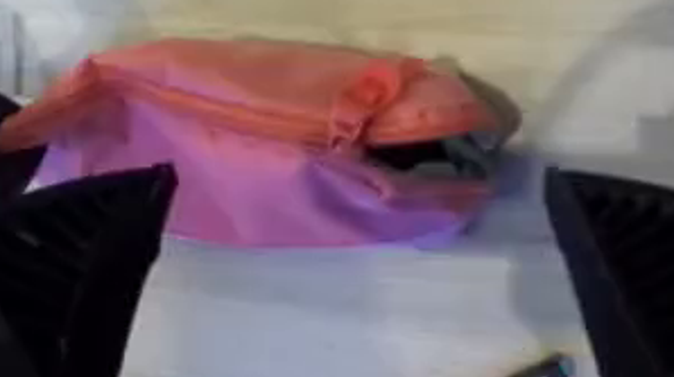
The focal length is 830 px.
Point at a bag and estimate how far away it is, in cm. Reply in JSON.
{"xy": [329, 143], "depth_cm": 29.8}
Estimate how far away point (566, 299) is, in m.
0.358
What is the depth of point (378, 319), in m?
0.386
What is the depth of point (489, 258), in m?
0.369
